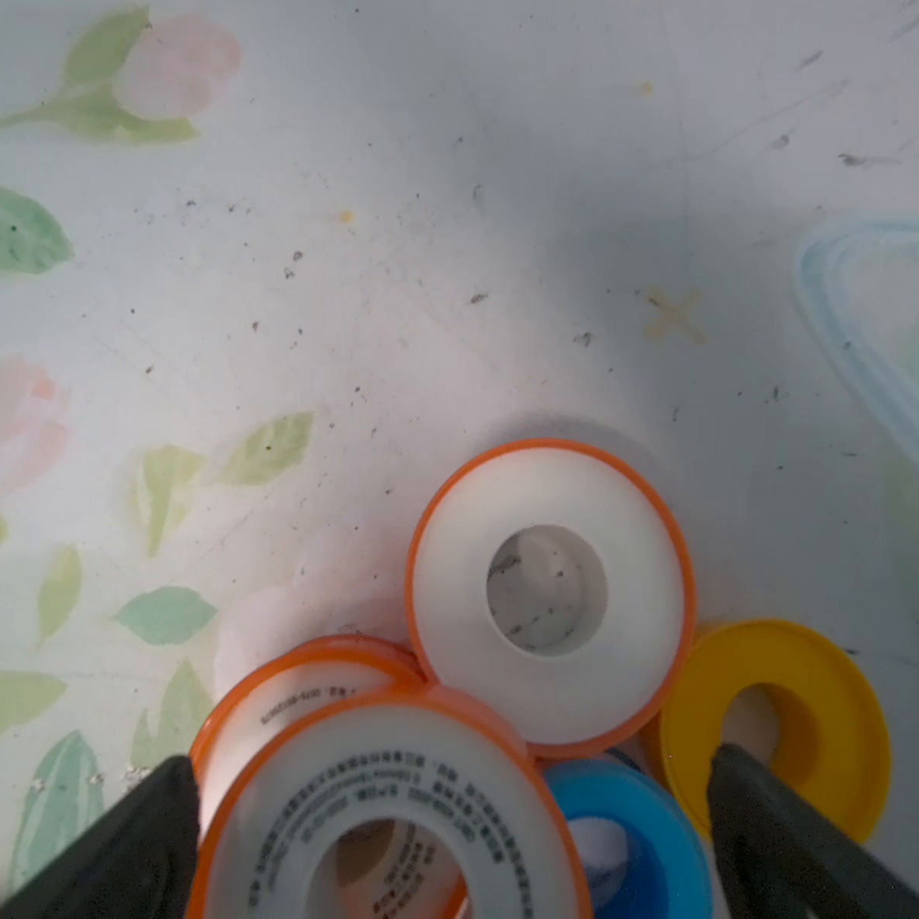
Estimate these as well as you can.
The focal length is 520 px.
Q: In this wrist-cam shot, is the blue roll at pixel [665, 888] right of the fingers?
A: Yes.
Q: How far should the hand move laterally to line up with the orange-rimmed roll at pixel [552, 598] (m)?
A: Roughly 0.033 m to the right for the orange-rimmed roll at pixel [552, 598].
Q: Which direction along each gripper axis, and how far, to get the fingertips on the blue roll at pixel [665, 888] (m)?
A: Using the gripper's own axes, the move from the fingertips to the blue roll at pixel [665, 888] is 0.052 m to the right, 0.047 m down and 0.006 m forward.
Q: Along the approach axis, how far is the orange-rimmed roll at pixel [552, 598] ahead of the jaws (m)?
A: Still 0.061 m.
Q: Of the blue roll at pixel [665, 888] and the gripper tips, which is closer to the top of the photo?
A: The gripper tips are nearer the top of the photo than the blue roll at pixel [665, 888].
